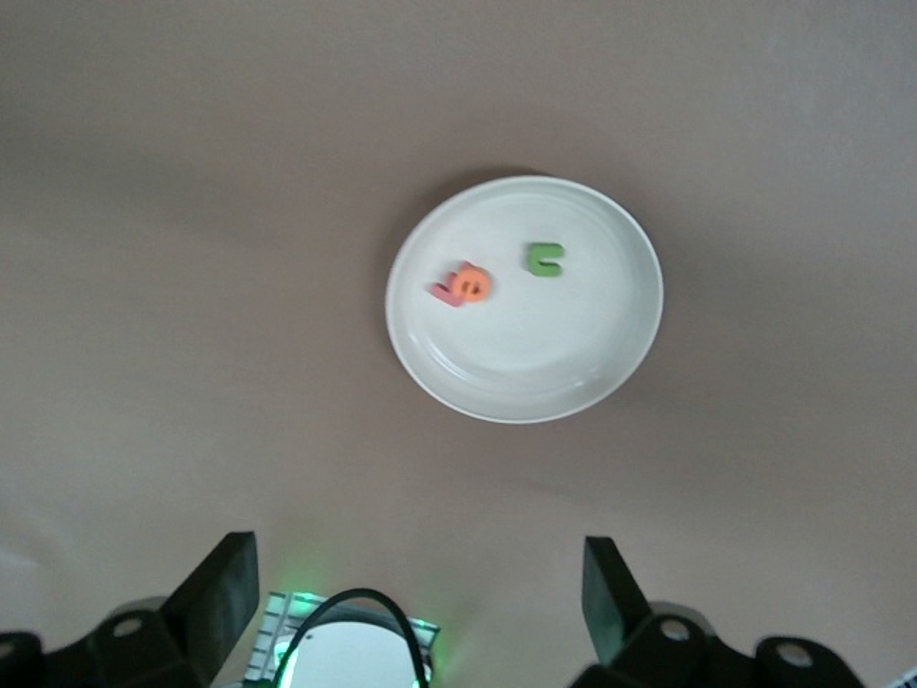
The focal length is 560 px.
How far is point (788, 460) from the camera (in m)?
0.505
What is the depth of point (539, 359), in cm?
44.7
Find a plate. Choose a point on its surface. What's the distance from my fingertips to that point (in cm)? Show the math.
Where the fingertips would meet: at (425, 548), depth ≈ 16.4 cm
Plate: at (510, 340), depth ≈ 43.8 cm
Ahead = object depth - fingertip depth = 43.8 - 16.4 = 27.4 cm
Right of the fingertips ≈ 4.9 cm
Down from the fingertips ≈ -6.4 cm
Distance = sqrt(ahead^2 + right^2 + down^2) = sqrt(27.4^2 + 4.9^2 + (-6.4)^2) = 28.6 cm
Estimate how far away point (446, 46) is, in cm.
33.5
